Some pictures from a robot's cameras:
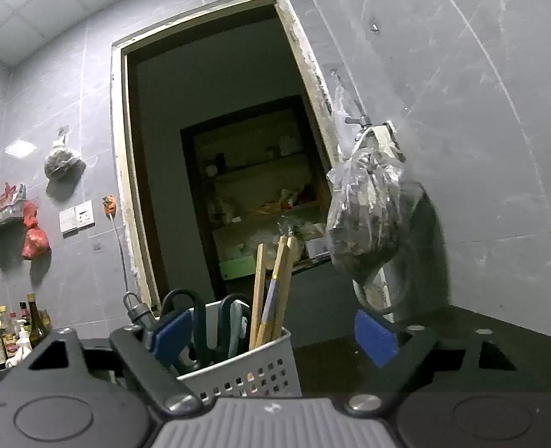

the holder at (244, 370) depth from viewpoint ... 206 mm
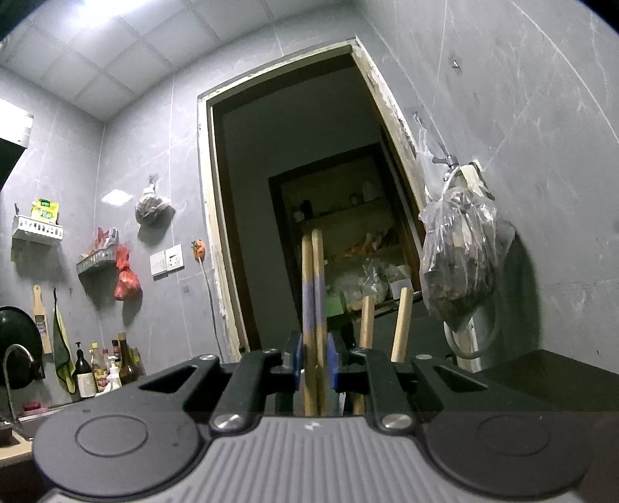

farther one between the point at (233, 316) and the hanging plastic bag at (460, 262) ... the point at (233, 316)
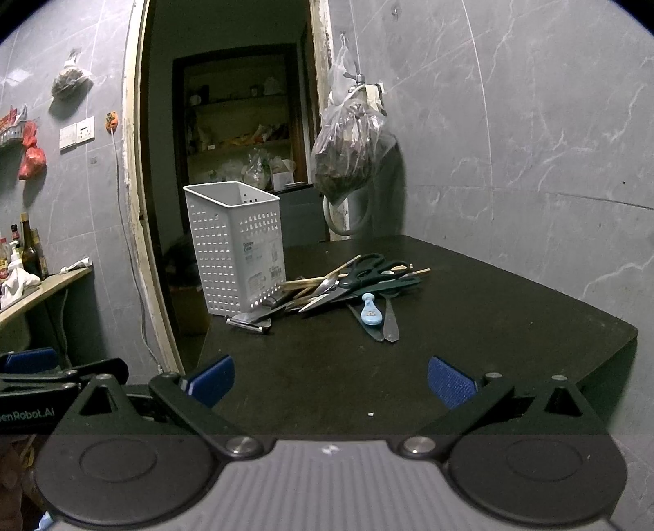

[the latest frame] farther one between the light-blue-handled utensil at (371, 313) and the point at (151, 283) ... the point at (151, 283)
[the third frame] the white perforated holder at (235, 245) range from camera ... 339 mm
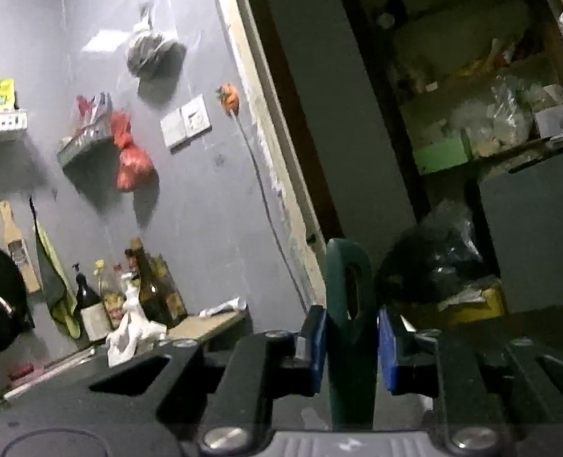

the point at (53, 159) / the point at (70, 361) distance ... 651 mm
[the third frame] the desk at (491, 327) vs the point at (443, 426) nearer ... the point at (443, 426)
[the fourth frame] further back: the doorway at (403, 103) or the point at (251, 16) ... the doorway at (403, 103)
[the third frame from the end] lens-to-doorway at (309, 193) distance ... 2279 mm
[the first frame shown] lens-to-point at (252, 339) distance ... 232 mm
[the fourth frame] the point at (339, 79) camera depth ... 2019 mm
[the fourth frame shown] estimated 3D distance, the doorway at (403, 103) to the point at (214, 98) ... 1241 mm
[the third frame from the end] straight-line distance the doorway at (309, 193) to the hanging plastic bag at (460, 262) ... 1909 mm
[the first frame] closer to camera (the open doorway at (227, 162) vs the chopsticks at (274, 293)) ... the chopsticks
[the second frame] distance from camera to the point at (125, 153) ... 1169 mm
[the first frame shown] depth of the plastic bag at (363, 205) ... 622 mm
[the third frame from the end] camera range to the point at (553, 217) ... 357 mm
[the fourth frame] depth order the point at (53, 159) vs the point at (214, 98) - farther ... the point at (53, 159)
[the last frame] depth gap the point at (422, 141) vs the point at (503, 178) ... 936 mm
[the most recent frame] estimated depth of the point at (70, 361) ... 1094 mm
